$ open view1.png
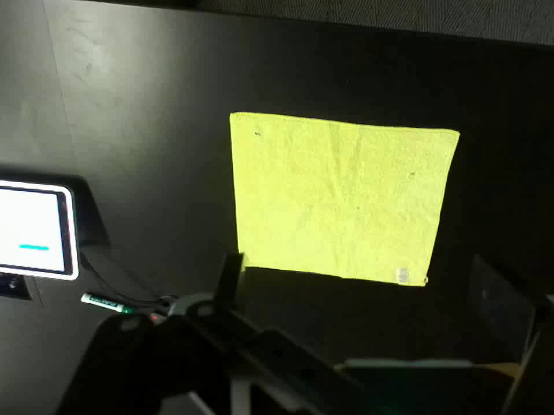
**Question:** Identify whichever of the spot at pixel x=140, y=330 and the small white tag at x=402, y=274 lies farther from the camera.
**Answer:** the small white tag at x=402, y=274

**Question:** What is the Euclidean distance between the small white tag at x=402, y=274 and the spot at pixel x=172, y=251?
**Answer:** about 47.0 cm

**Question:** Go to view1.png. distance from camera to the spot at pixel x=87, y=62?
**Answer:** about 69.6 cm

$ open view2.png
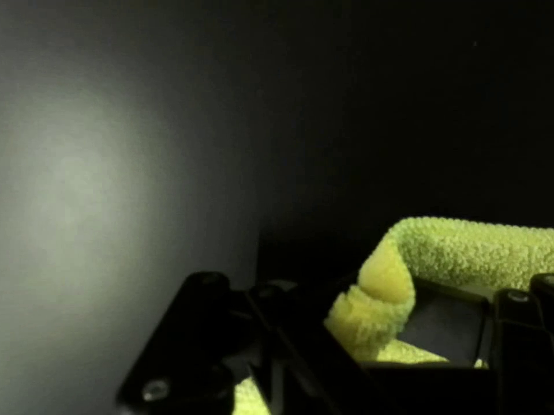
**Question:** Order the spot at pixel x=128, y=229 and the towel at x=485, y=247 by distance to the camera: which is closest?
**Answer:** the towel at x=485, y=247

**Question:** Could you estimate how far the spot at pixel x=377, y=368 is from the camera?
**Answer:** about 9.0 cm

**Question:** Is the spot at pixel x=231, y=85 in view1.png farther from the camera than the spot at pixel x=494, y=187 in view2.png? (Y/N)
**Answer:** Y

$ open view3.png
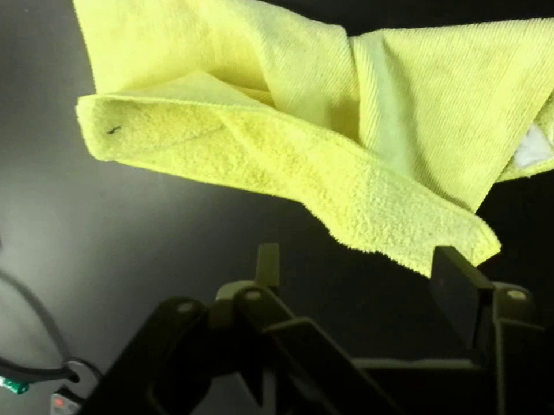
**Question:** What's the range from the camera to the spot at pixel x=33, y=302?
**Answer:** about 48.4 cm

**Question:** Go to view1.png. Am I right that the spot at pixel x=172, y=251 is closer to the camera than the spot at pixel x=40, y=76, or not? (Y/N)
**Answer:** N

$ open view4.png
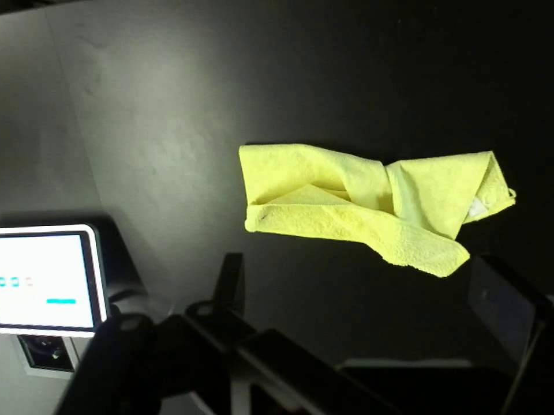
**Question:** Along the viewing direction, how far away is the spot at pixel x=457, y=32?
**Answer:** about 46.7 cm

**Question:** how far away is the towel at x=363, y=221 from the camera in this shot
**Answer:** about 55.7 cm

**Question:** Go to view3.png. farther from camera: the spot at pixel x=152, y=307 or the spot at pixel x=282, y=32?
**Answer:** the spot at pixel x=152, y=307

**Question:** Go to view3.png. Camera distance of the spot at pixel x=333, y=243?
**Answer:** about 32.8 cm

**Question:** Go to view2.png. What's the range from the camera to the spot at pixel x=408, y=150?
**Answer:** about 14.7 cm

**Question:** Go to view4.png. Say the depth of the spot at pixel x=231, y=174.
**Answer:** about 62.1 cm

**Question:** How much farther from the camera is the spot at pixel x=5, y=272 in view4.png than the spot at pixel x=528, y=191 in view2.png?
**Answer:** 63.3 cm

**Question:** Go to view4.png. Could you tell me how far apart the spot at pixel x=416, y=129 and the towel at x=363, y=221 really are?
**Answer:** about 13.3 cm

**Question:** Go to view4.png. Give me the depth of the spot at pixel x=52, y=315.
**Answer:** about 77.1 cm

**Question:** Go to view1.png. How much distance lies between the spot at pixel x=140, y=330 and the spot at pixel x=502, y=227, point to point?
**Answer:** about 75.8 cm

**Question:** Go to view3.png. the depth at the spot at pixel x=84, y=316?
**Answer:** about 46.6 cm

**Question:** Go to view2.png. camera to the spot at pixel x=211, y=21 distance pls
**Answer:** about 14.4 cm

